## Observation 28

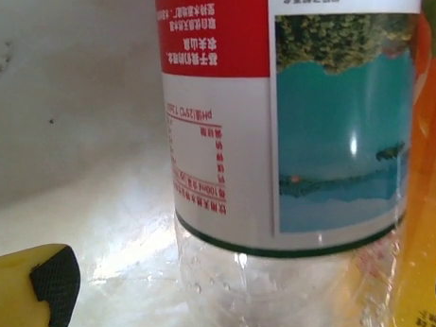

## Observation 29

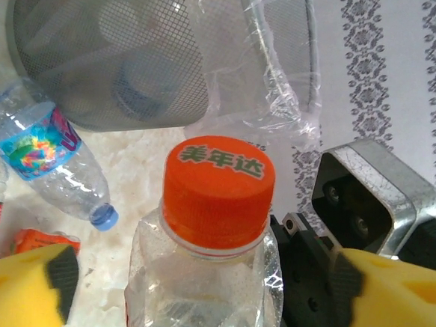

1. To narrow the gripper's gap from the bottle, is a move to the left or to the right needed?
Left
